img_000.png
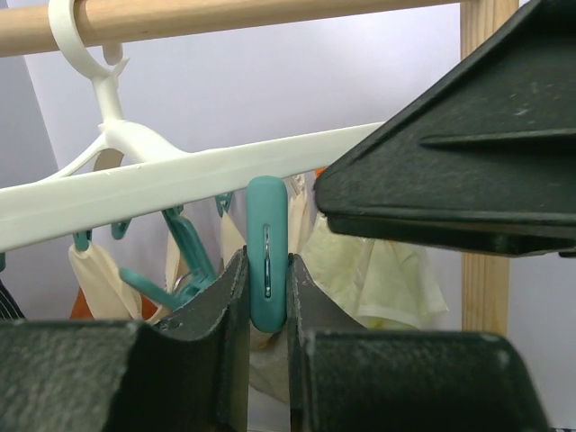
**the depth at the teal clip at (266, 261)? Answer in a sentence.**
The teal clip at (266, 261) lies at roughly 0.127 metres from the camera.

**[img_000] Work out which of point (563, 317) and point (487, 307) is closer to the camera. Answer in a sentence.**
Of point (563, 317) and point (487, 307), the shallower in depth is point (487, 307).

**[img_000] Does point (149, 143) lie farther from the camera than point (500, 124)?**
yes

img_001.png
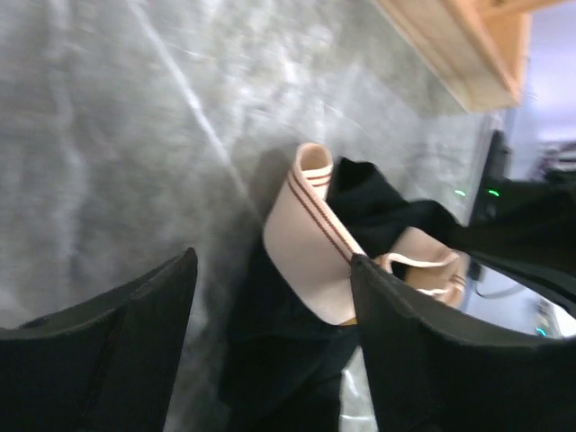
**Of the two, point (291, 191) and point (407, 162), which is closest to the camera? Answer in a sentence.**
Of point (291, 191) and point (407, 162), the shallower in depth is point (291, 191).

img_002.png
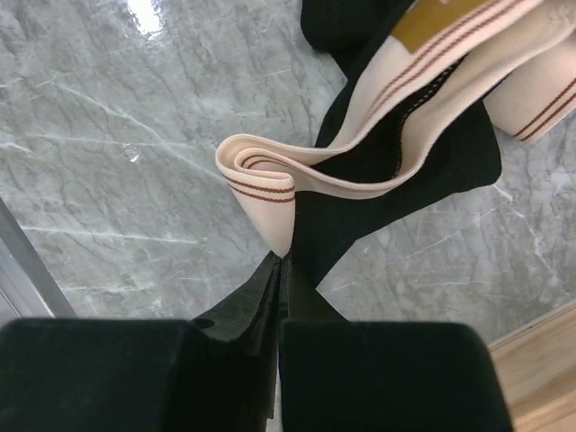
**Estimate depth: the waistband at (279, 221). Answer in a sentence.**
The waistband at (279, 221) is at a depth of 0.124 metres.

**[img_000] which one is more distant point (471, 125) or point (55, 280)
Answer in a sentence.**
Checking point (471, 125) against point (55, 280), the farther from the camera turns out to be point (55, 280).

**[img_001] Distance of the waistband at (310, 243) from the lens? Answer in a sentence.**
From where the picture was taken, the waistband at (310, 243) is about 0.158 metres away.

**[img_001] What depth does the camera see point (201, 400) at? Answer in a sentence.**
As far as I can tell, point (201, 400) is 0.177 metres from the camera.

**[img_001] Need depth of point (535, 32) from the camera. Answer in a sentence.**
The estimated depth of point (535, 32) from the camera is 0.531 metres.

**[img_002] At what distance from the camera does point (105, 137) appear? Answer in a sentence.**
Point (105, 137) is at a depth of 0.171 metres.

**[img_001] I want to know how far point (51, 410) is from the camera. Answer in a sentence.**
The camera depth at point (51, 410) is 0.063 metres.

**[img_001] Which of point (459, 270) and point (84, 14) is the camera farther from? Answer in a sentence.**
Of point (459, 270) and point (84, 14), the more remote from the camera is point (459, 270).

